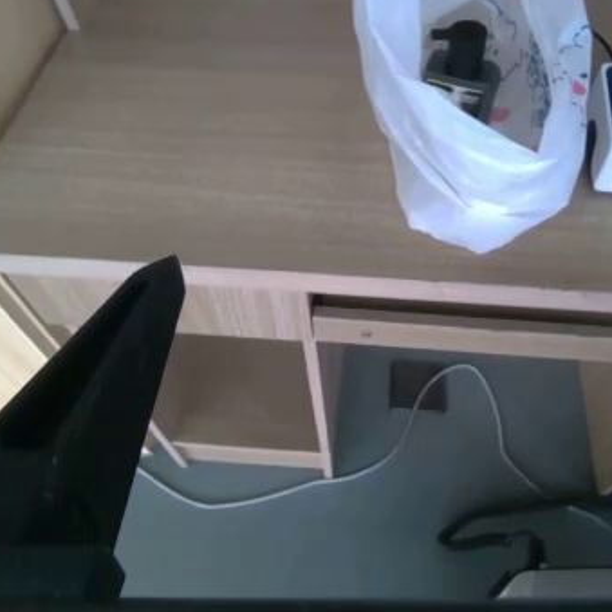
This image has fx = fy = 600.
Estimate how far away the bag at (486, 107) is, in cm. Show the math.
Physical size ≈ 14.9 cm
Edges: (374, 107), (585, 107)
Size in pixels = 585 - 374 = 211 px
Depth = focal length * physical size / size in pixels = 600 * 14.9 / 211 = 42.4 cm
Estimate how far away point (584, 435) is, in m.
1.087
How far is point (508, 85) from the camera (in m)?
0.570
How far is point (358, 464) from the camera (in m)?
1.058
